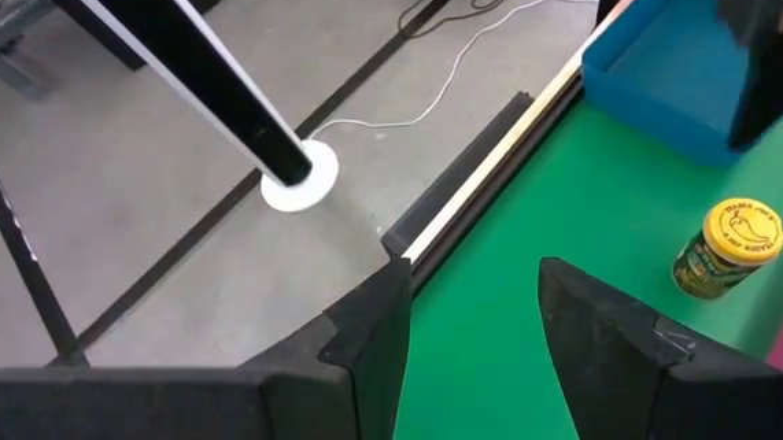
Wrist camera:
**Question:** Can I get the width of the yellow-capped jar? I need it in cm.
**Answer:** 5.2

**Question:** Find the depth of the yellow-capped jar. I need it in cm.
**Answer:** 30.9

